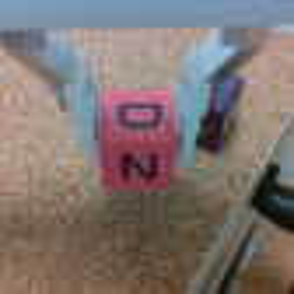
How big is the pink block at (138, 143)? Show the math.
Physical span ≈ 5.3 cm
Edges: (138, 89), (138, 187)
Span in the image = 187 − 89 = 98 px
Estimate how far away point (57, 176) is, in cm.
22.1
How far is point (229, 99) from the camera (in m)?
0.21
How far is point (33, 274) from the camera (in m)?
0.18
